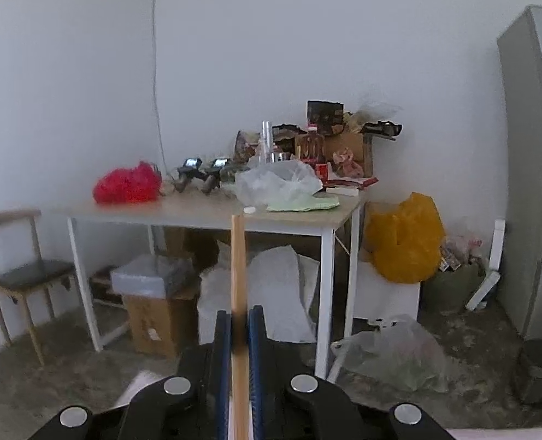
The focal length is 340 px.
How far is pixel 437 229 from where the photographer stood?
1.68 m

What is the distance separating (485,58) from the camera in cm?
160.5

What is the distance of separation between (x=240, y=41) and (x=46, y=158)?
5.042 feet

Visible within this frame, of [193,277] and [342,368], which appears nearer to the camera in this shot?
[342,368]

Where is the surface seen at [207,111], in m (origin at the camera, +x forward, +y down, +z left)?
(2.366, -0.806, 0.456)

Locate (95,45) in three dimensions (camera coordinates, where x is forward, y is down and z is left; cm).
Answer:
(191.4, -126.5, 119.6)

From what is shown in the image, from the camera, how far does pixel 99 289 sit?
1.90 meters

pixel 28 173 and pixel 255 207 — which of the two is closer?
pixel 255 207

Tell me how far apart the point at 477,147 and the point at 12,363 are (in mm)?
2850

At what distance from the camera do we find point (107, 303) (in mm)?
1909

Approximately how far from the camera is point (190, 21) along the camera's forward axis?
2294 millimetres

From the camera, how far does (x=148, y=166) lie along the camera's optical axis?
1268mm

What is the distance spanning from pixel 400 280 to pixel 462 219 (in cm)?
65.6

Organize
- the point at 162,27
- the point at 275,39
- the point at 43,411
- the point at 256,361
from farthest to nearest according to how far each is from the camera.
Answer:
the point at 162,27
the point at 275,39
the point at 43,411
the point at 256,361

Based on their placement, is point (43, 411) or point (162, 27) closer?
point (43, 411)

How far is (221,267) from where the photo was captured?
5.026 feet

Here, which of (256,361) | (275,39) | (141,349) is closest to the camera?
(256,361)

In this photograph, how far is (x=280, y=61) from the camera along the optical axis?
210.4cm

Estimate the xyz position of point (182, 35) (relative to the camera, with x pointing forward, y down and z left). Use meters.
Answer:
(2.341, -1.497, 0.671)

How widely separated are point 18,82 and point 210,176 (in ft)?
4.31

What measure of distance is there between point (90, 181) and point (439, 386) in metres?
2.26

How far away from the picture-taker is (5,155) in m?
1.40

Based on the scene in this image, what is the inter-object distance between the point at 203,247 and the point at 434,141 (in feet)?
5.12
